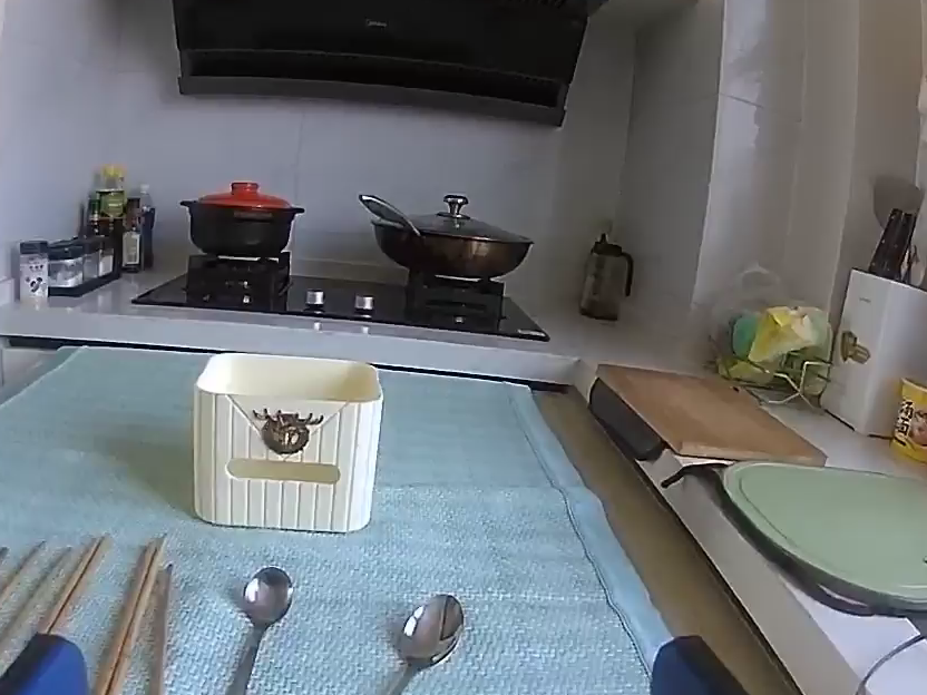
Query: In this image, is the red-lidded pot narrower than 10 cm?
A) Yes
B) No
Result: B)
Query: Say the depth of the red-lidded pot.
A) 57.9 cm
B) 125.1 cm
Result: B)
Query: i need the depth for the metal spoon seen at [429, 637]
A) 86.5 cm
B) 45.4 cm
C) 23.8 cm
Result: B)
